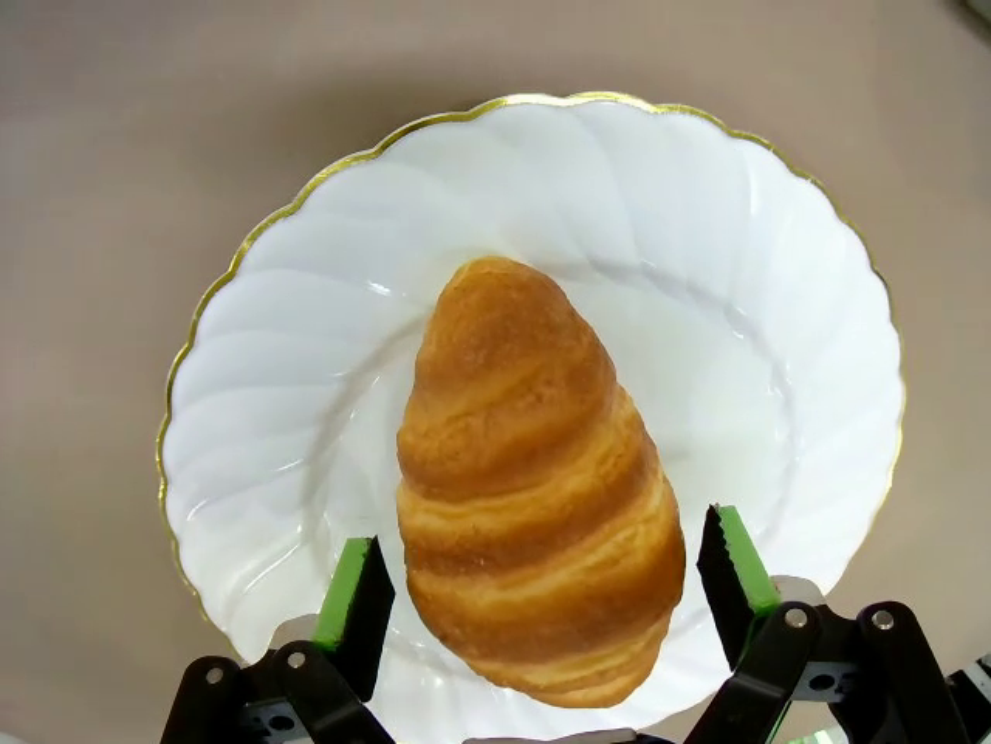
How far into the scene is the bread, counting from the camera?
10.9 centimeters
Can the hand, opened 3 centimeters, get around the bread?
No
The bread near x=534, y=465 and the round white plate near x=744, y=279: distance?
7.0 centimeters
